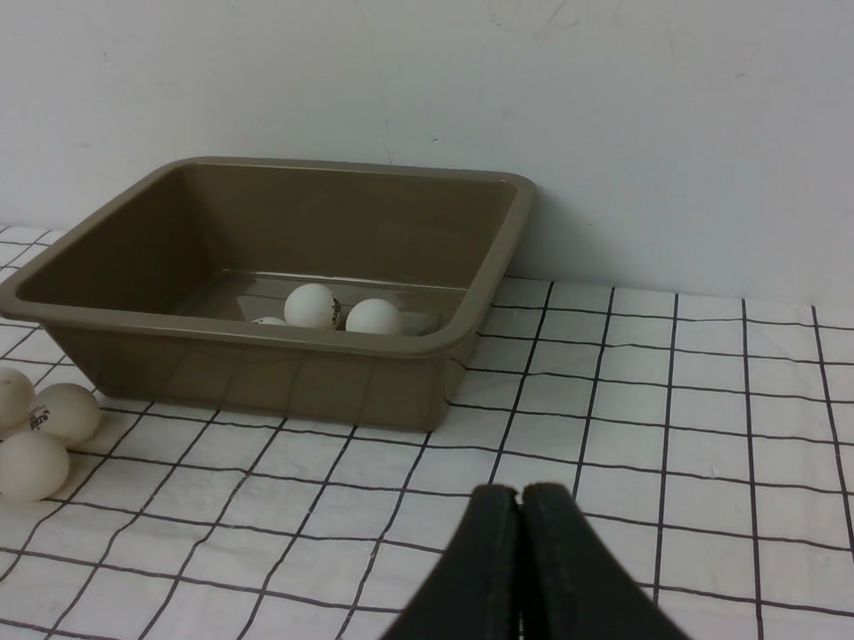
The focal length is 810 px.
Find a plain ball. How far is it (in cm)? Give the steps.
Pixel: (30, 457)
Endpoints: (29, 431), (29, 501)
Apparent span = 501 - 431 = 70 px
True span ≈ 3.9 cm
Depth = focal length * true span / apparent span = 810 * 3.9 / 70 = 45.1 cm
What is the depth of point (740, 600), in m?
0.391
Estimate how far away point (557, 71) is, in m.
0.548
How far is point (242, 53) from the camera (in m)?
0.601
